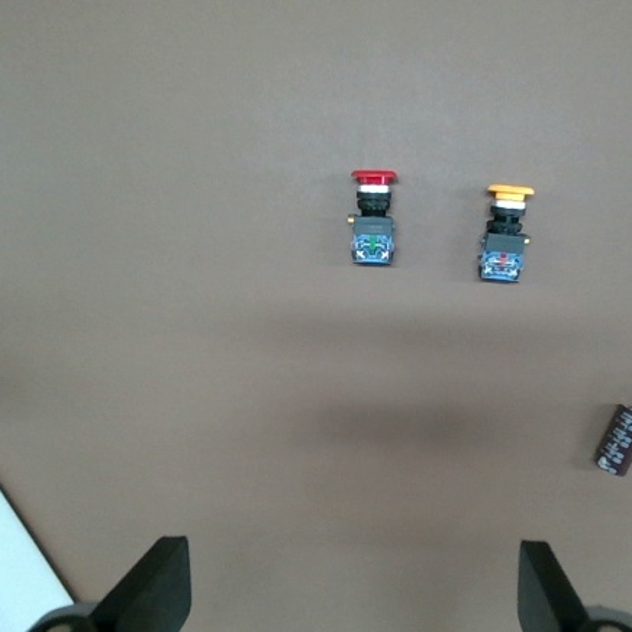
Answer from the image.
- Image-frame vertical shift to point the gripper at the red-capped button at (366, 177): up
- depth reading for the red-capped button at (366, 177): 18 in
